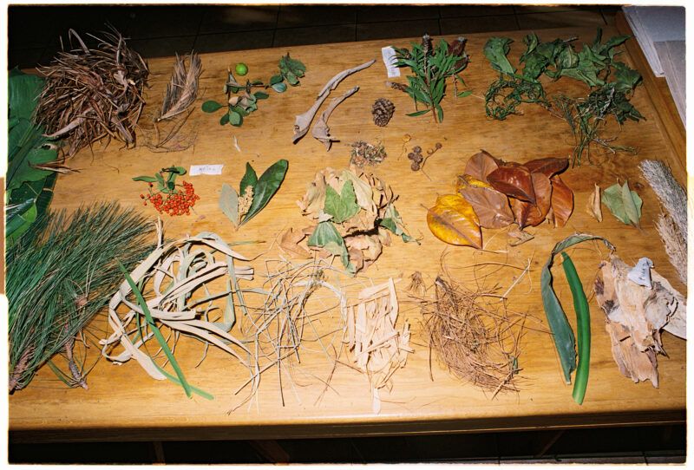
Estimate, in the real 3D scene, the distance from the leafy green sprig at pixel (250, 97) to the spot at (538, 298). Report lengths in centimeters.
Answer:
Looks like 74.3 cm.
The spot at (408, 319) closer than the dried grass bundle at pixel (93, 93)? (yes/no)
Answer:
yes
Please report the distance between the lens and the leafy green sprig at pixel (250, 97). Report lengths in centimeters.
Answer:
I'd estimate 138.8 cm.
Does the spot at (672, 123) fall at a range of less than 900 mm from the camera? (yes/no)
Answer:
no
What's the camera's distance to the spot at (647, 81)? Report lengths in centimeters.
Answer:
It's roughly 134.0 cm from the lens.
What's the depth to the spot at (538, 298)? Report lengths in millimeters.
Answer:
1120 mm from the camera.
